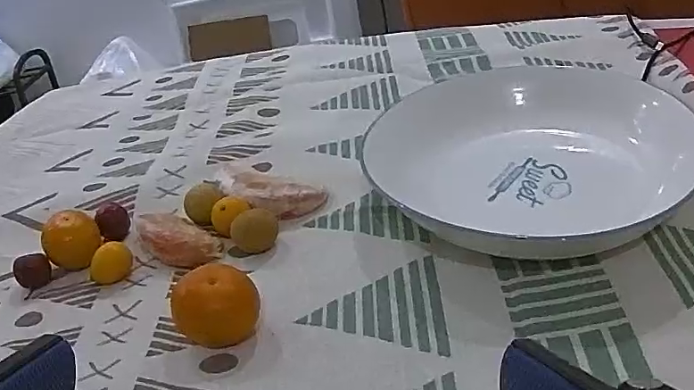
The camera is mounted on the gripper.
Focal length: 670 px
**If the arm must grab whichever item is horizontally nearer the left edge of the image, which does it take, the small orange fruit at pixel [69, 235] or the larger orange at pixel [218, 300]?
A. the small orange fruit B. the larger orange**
A

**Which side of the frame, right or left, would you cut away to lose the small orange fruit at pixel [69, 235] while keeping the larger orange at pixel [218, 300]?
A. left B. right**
A

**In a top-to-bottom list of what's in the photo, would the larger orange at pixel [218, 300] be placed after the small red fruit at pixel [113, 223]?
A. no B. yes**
B

